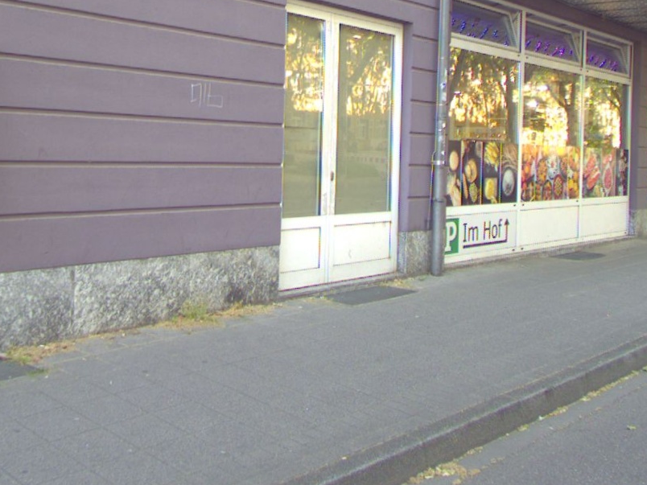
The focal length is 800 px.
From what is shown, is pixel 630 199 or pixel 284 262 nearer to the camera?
pixel 284 262

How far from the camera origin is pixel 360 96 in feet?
25.1

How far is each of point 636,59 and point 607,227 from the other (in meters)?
2.70

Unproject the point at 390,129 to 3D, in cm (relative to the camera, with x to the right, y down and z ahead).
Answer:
(65, -108, 806)

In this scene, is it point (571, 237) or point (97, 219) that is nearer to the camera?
point (97, 219)

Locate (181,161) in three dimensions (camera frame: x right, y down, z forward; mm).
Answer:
(-1024, -559, 5671)

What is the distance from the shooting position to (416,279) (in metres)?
7.97

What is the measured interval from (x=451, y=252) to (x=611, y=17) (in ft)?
17.0

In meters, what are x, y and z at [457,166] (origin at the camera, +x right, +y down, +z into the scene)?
(1.43, -0.82, 9.03)

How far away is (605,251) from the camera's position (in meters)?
11.3

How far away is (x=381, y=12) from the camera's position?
25.0 ft

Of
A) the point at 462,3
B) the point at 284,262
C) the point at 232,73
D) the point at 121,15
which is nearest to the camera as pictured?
the point at 121,15

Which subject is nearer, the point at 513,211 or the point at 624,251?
the point at 513,211

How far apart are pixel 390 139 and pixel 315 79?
1304 mm

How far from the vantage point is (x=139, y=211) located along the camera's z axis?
539 centimetres

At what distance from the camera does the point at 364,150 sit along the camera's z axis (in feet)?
25.4

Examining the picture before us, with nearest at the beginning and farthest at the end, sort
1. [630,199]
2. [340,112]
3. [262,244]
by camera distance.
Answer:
[262,244]
[340,112]
[630,199]

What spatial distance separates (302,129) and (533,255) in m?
4.34

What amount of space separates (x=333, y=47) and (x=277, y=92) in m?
1.00

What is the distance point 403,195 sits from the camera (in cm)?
821

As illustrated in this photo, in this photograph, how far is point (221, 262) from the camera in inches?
240

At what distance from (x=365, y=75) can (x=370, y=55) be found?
19 cm

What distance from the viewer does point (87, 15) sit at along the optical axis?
4860 millimetres
